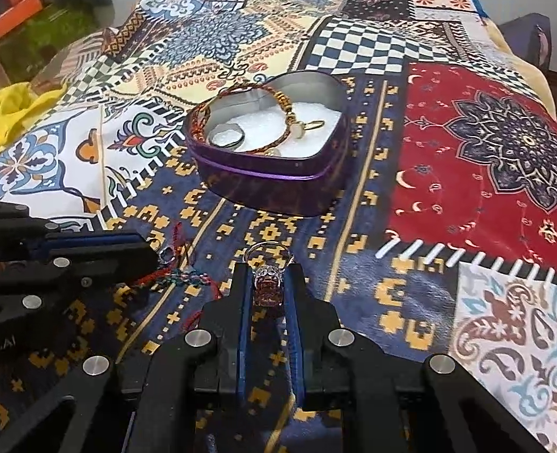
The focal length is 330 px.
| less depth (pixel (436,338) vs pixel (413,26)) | Pixel (436,338). |
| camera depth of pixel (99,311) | 14.0 cm. |
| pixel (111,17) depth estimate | 134.5 cm. |
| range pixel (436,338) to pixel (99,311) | 14.9 cm. |
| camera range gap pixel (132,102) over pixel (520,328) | 14.2 cm. |
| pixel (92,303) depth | 14.3 cm. |
